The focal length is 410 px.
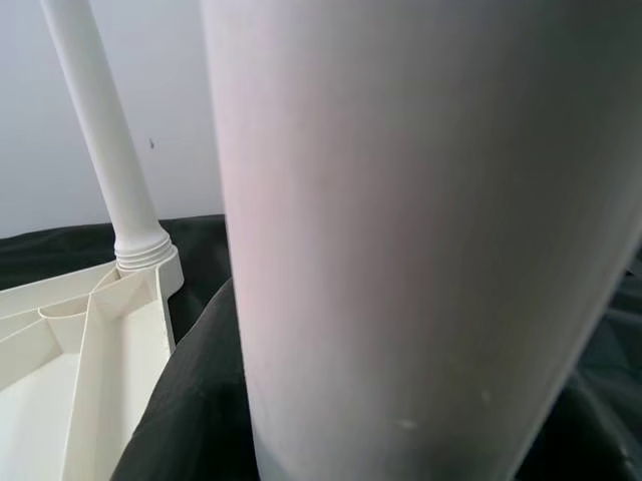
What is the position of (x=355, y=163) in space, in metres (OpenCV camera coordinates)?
(0.004, -0.008, 0.044)

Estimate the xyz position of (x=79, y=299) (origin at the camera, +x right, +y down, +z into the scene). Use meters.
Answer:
(-0.212, 0.055, 0.351)

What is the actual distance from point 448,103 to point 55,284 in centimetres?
41.7

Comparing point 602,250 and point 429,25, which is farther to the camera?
point 602,250

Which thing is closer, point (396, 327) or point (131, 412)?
point (396, 327)

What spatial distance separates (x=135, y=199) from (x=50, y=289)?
118 millimetres

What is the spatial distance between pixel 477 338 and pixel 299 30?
0.137 ft

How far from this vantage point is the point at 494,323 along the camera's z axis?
5.1 centimetres

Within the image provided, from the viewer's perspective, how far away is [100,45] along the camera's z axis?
0.312m

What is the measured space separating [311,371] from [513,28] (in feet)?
0.152

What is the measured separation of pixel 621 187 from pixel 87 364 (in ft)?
0.990

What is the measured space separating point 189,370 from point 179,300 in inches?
13.31

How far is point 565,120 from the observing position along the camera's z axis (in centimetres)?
4.2

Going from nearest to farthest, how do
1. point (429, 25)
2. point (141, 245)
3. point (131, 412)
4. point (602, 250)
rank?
point (429, 25), point (602, 250), point (131, 412), point (141, 245)

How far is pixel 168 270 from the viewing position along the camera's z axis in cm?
36.9

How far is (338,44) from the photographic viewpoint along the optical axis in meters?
0.040

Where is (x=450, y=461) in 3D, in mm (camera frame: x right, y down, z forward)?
(19, 34, 60)

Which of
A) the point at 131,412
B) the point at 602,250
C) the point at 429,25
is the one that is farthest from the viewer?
the point at 131,412

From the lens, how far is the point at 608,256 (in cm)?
6.8

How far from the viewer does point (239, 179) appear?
5.1 cm

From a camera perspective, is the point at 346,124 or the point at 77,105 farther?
the point at 77,105

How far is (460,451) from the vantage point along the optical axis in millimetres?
60

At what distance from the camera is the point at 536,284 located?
0.051 meters
